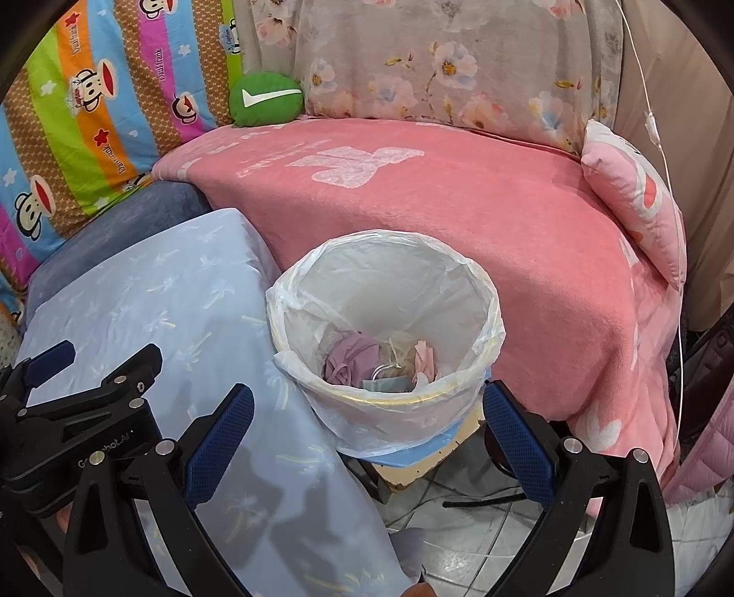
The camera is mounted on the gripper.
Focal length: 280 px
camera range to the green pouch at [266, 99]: 94.6 centimetres.
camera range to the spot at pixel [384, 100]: 86.0 centimetres.
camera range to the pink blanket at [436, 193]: 42.1 centimetres.
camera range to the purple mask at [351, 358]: 44.2 centimetres.
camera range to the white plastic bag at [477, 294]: 31.6 centimetres.
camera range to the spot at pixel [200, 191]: 72.0 centimetres.
